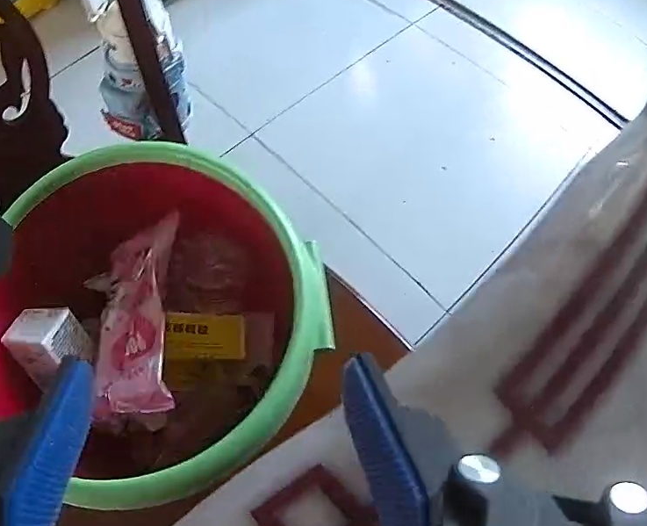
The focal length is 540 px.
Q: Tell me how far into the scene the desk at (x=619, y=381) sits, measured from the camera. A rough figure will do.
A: The depth is 0.22 metres.
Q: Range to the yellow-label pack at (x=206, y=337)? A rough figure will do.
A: It's about 0.42 metres away.
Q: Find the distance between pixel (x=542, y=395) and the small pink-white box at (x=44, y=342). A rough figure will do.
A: ~0.31 metres
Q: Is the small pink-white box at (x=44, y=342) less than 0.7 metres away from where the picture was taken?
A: Yep
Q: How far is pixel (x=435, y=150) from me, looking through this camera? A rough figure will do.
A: Close to 1.20 metres.
